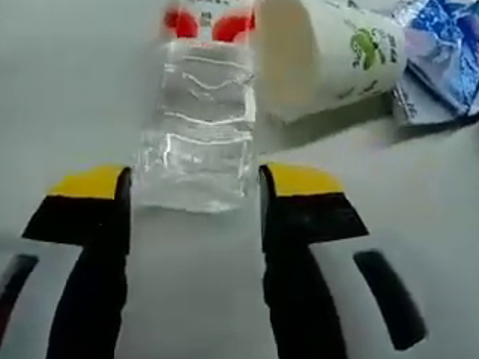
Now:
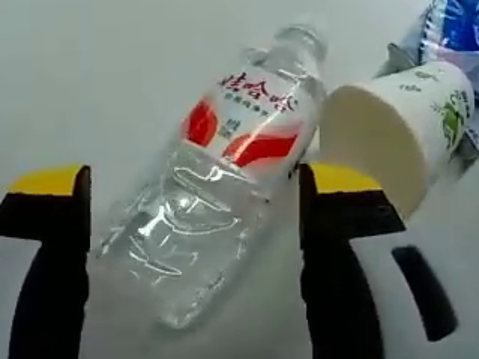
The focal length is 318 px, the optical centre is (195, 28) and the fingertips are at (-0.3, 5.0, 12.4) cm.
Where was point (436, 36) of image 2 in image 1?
[403, 20]
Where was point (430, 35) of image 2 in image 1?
[397, 17]
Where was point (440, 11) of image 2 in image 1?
[419, 5]
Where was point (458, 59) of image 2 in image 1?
[416, 39]
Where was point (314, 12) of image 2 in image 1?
out of view
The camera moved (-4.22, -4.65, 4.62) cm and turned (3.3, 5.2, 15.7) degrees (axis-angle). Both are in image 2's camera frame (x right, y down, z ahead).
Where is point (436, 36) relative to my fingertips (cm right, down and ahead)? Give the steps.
In image 1: (403, 20)
Lens distortion: too large to triangulate
Depth by eye ≈ 20.3 cm
Right of the camera ≈ 19.5 cm
Down from the camera ≈ 0.6 cm
Offset = (right, down, depth) - fingertips = (19.5, 0.6, 20.3) - (-0.3, 5.0, 12.4) = (19.8, -4.4, 7.9) cm
Is that point where the fingertips would close? no
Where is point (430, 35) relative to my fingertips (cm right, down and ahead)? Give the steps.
In image 1: (397, 17)
Lens distortion: too large to triangulate
Depth by eye ≈ 20.7 cm
Right of the camera ≈ 19.1 cm
Down from the camera ≈ 0.5 cm
Offset = (right, down, depth) - fingertips = (19.1, 0.5, 20.7) - (-0.3, 5.0, 12.4) = (19.4, -4.5, 8.3) cm
Is that point where the fingertips would close? no
